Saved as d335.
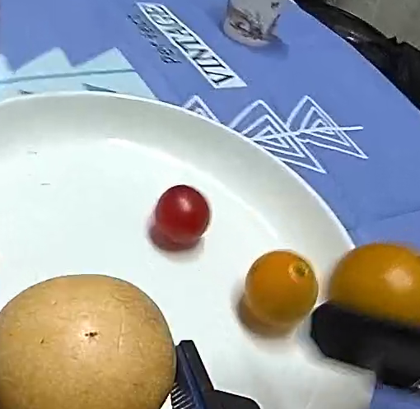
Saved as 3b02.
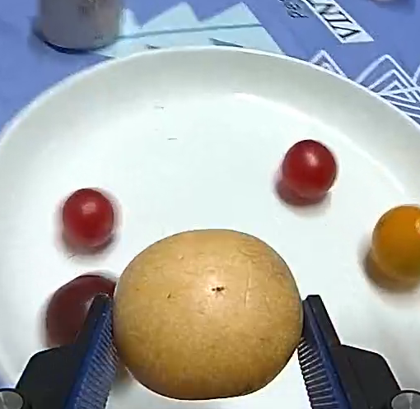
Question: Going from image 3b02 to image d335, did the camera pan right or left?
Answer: right

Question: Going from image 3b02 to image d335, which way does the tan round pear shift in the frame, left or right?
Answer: left

